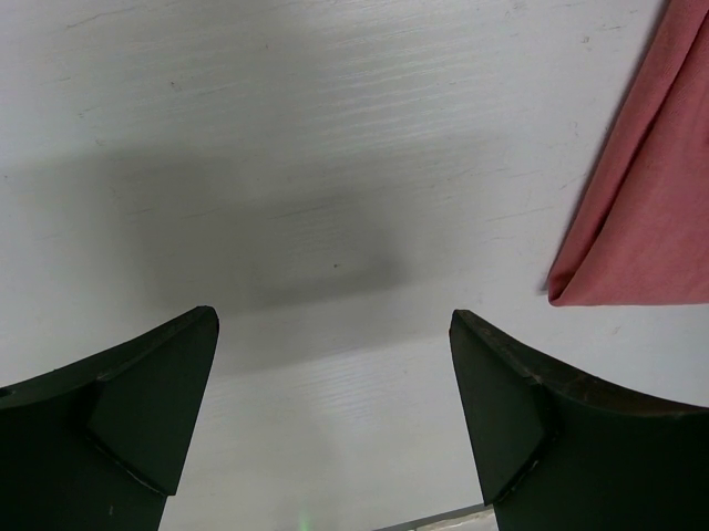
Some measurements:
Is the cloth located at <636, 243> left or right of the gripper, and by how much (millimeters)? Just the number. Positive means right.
123
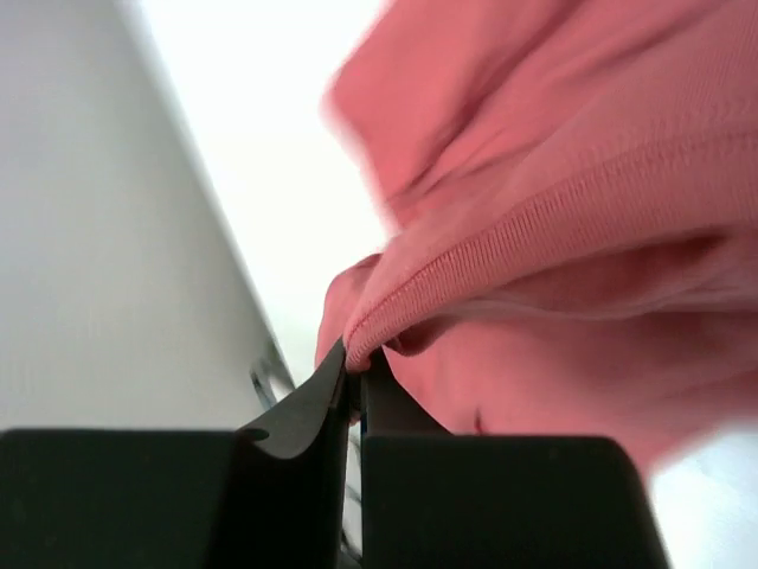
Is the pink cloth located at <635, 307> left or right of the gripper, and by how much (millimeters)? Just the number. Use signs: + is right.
95
